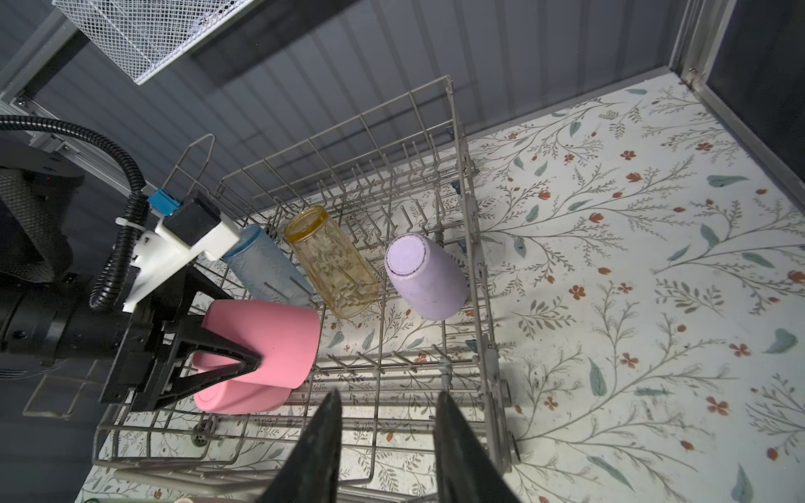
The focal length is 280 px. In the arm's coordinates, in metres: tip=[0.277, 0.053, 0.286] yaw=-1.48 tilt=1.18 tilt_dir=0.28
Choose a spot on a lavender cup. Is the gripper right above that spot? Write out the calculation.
Lavender cup: at (426, 275)
Spot straight below the gripper: (504, 463)
Gap right in the picture ≈ -0.024 m
Gap up in the picture ≈ 0.135 m
Picture right, in the arm's axes = (cos(yaw), sin(yaw)) = (cos(-1.48), sin(-1.48)) = (0.091, -0.996)
Picture up, in the arm's axes = (-sin(yaw), cos(yaw)) = (0.996, 0.091)
Move = gap right × picture right + gap up × picture up = -0.024 × (0.091, -0.996) + 0.135 × (0.996, 0.091) = (0.132, 0.036) m
Target = tip + move = (0.277, 0.053) + (0.132, 0.036) = (0.409, 0.089) m
Length of the move = √(0.132² + 0.036²) = 0.137 m
Lined up (within 0.02 m)? 0.137 ≥ 0.02, so no
